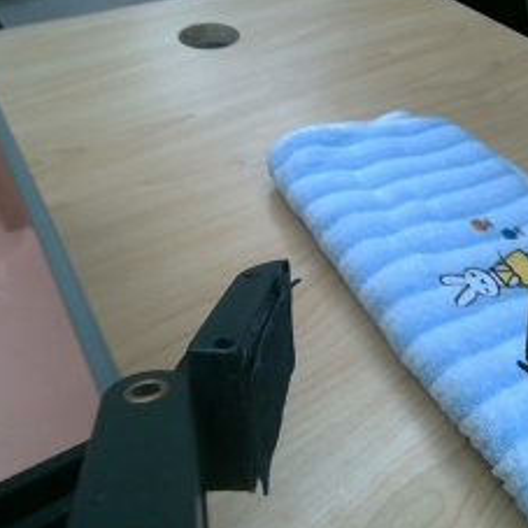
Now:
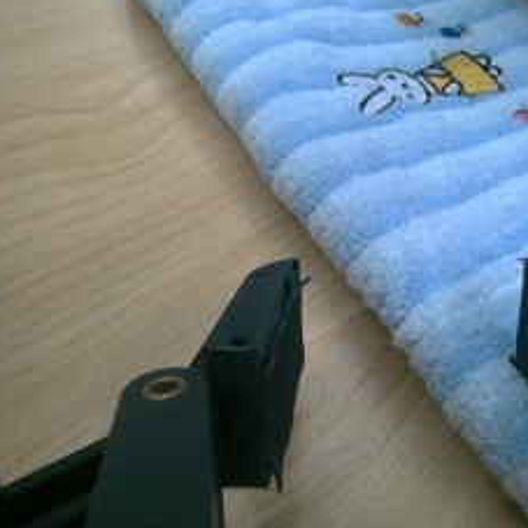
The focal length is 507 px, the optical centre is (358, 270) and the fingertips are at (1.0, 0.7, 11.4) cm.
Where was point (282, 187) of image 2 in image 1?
[411, 361]
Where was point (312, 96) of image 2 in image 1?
[426, 296]
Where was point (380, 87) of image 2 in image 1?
[467, 284]
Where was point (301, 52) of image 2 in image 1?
[415, 263]
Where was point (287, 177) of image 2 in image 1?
[414, 356]
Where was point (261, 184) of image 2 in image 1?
[394, 356]
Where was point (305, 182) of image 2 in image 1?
[428, 360]
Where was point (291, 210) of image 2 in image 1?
[416, 376]
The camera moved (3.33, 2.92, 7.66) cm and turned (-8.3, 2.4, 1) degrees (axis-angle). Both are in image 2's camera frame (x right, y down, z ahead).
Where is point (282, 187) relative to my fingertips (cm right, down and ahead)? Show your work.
In image 1: (411, 361)
Lens distortion: small
Without the rotation = (411, 361) rotated by (8.3, -2.4, -1) degrees = (390, 286)
Disparity in x = 390 - 282 = 108 px
Pixels from centre = 390 - 358 = 32 px
Depth = (focal length * move right - pixels from centre * move ahead) / disparity = (507 * 3.33 - 32 * 7.66) / 108 = (1688.31 - 245.12) / 108 = 1443.19 / 108 = 13.4 cm
Right of the camera = (x - centre x) * depth / focal length = (282 - 358) * 13.4 / 507 = -2.0 cm
Down from the camera = (y - centre y) * depth / focal length = (187 - 270) * 13.4 / 507 = -2.2 cm
From the fingertips = (right, down, depth) - fingertips = (-2.0, -2.2, 13.4) - (1.0, 0.7, 11.4) = (-3.0, -2.9, 2.0) cm
Between the fingers? no
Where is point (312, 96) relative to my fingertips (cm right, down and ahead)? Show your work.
In image 1: (426, 296)
Lens distortion: small
Without the rotation = (426, 296) rotated by (8.3, -2.4, -1) degrees = (404, 221)
Disparity in y = 221 - 96 = 125 px
Pixels from centre = 221 - 270 = -49 px
Depth = (focal length * move down - pixels from centre * move ahead) / disparity = (507 * 2.92 - (-49) * 7.66) / 125 = (1480.44 - (-375.34)) / 125 = 1855.78 / 125 = 14.8 cm
Right of the camera = (x - centre x) * depth / focal length = (312 - 358) * 14.8 / 507 = -1.3 cm
Down from the camera = (y - centre y) * depth / focal length = (96 - 270) * 14.8 / 507 = -5.1 cm
From the fingertips = (right, down, depth) - fingertips = (-1.3, -5.1, 14.8) - (1.0, 0.7, 11.4) = (-2.3, -5.8, 3.4) cm
Between the fingers? no
